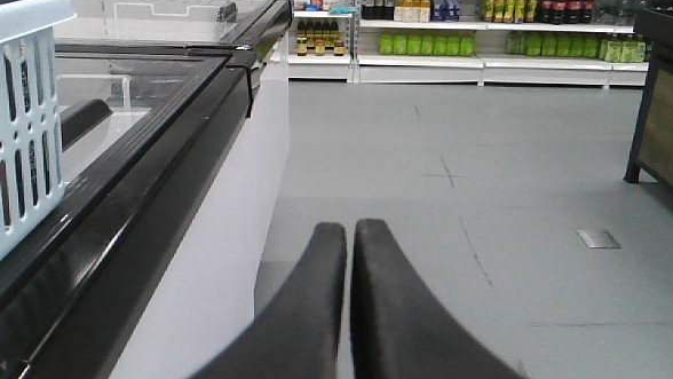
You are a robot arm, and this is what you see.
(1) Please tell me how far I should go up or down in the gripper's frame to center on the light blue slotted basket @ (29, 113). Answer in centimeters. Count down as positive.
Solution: 5.8
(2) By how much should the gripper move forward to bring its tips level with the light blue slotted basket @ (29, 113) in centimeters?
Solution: 23.7
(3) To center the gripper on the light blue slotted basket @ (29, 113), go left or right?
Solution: left
